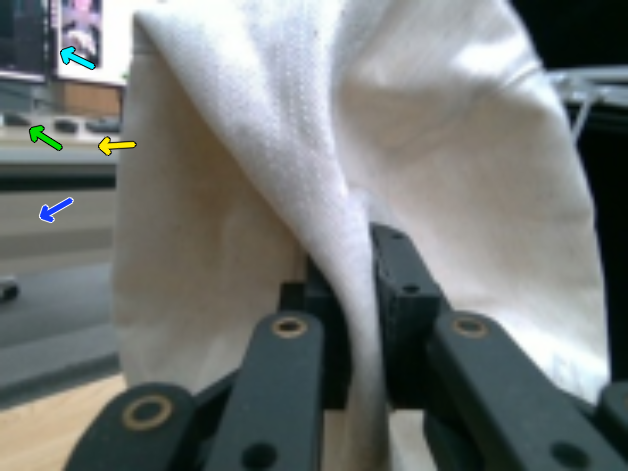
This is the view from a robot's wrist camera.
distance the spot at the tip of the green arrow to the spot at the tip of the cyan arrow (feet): 1.1
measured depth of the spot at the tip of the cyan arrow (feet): 4.8
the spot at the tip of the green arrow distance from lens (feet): 4.2
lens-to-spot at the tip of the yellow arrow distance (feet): 4.1
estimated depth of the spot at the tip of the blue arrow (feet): 4.1
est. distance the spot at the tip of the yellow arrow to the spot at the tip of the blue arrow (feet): 0.9
